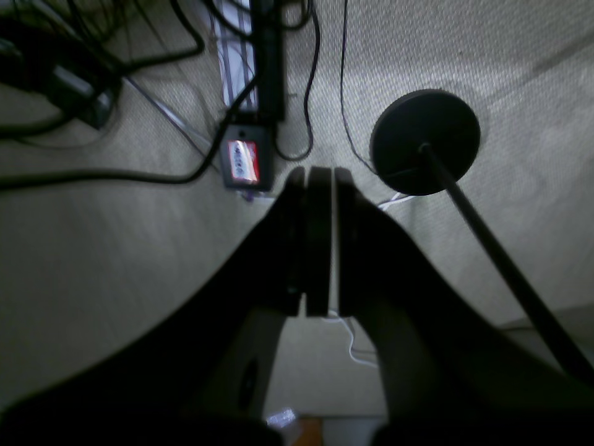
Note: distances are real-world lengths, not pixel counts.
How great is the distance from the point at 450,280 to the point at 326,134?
566mm

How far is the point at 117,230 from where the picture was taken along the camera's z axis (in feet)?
2.92

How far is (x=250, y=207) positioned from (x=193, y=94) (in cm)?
27.4

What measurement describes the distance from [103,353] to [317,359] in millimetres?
736

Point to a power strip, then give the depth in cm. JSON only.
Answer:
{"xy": [264, 56], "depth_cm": 57.4}

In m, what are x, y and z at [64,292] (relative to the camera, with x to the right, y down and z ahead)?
(-0.671, 0.203, 1.043)

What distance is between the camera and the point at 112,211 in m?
0.86

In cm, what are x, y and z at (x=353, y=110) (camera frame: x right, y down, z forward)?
(11.5, -22.5, 67.2)

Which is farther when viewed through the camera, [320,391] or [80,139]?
[320,391]

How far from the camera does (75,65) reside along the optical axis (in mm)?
646

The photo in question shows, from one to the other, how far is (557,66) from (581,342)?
99.7 cm

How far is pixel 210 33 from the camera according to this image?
0.61m

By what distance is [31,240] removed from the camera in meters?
0.93

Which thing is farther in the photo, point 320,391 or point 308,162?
point 320,391

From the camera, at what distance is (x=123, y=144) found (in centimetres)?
75.0

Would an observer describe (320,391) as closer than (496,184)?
No

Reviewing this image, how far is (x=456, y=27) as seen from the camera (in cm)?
57.1

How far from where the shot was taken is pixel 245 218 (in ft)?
2.78
